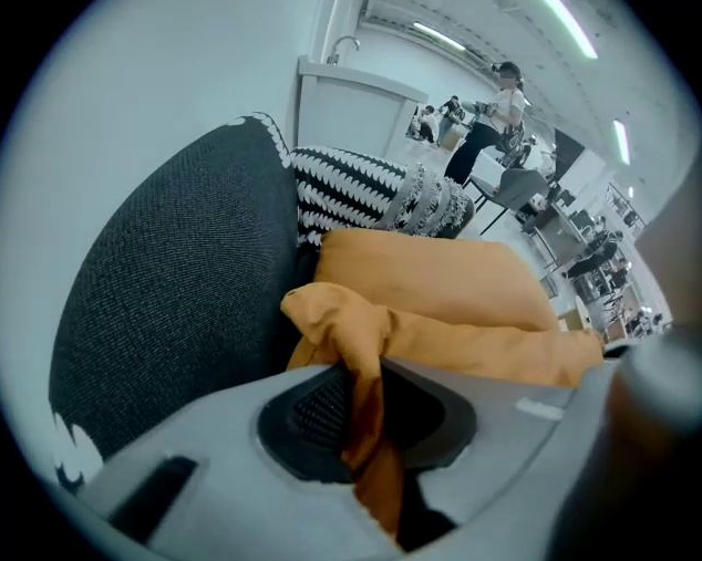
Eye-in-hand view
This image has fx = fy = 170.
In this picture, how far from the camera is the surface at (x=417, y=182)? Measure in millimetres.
377 mm
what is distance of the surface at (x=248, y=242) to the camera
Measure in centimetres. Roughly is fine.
21 cm
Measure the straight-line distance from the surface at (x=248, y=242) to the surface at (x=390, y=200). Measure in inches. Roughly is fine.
13 in
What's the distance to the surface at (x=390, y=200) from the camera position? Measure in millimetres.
389 mm
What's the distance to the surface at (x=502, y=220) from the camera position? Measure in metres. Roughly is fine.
1.75 m
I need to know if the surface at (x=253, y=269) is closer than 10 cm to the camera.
no
